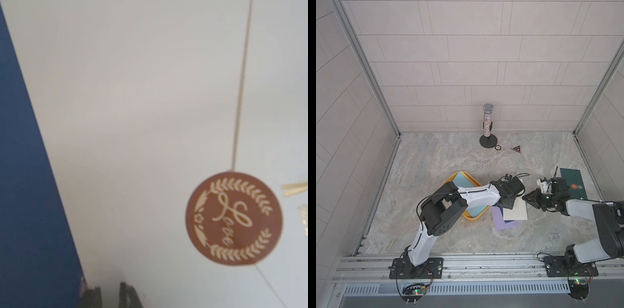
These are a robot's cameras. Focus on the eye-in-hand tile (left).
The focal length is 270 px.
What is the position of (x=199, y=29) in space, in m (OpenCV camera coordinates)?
(0.014, -0.039, 0.092)

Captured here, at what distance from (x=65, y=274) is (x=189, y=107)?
67 millimetres

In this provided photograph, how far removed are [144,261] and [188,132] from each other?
0.142ft

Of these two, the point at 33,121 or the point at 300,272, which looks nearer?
the point at 33,121

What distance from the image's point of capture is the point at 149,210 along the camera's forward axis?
9.4 cm

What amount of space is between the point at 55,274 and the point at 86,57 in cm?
6.9

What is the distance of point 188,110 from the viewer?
0.093m

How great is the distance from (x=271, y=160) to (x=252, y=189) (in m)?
0.011

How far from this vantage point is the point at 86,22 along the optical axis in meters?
0.085

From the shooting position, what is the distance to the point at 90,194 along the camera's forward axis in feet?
0.293

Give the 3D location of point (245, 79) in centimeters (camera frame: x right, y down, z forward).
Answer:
(2.9, -2.3, 9.5)

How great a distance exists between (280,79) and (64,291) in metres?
0.099

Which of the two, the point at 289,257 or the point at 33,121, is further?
the point at 289,257

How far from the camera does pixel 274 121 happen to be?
0.321 ft

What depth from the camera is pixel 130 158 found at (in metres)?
0.091

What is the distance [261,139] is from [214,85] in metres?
0.024

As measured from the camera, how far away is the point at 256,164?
0.098 meters

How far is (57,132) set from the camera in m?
0.085

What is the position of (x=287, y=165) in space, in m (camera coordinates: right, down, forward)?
(0.044, 0.003, 0.100)

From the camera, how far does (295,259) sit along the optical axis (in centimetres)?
10.4
